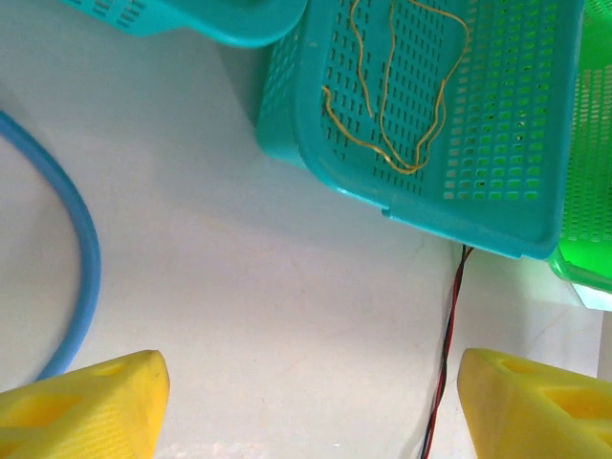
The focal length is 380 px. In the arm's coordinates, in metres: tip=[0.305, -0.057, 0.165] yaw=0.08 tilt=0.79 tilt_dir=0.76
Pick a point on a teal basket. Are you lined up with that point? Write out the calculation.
Teal basket: pixel (497, 191)
Going straight down, the gripper lands at: (150, 295)
Offset right in the image ≈ 0.267 m
Offset up in the image ≈ 0.069 m
Image right, in the arm's axes = (cos(yaw), sin(yaw)) = (cos(0.08), sin(0.08)) = (0.997, 0.080)
Image up, in the arm's axes = (-sin(yaw), cos(yaw)) = (-0.080, 0.997)
Move = offset right × image right + offset up × image up = 0.267 × (0.997, 0.080) + 0.069 × (-0.080, 0.997) = (0.261, 0.090) m
Target = tip + move = (0.305, -0.057) + (0.261, 0.090) = (0.566, 0.033) m
Length of the move = √(0.261² + 0.090²) = 0.276 m
Lined up (within 0.02 m)? 0.276 ≥ 0.02, so no
